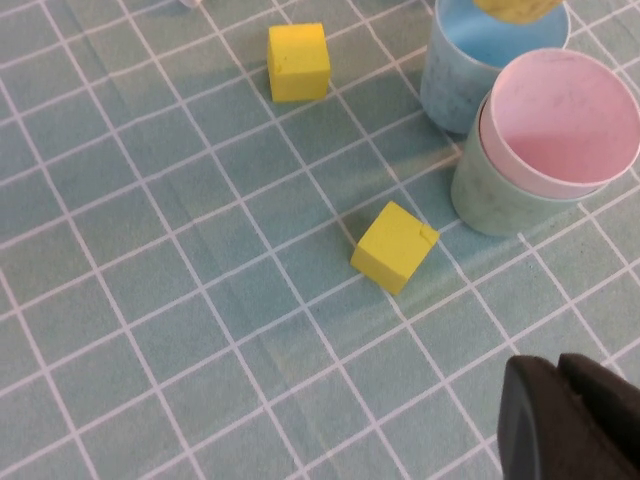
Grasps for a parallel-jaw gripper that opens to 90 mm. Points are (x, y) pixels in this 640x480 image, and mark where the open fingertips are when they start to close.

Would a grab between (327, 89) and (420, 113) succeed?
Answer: No

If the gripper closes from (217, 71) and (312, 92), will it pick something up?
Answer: No

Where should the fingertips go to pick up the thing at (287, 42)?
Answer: [[253, 78], [339, 72]]

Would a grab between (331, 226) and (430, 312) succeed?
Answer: Yes

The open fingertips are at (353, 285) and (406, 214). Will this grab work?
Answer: No

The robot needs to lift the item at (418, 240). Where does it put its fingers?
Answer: [[351, 228], [429, 283]]

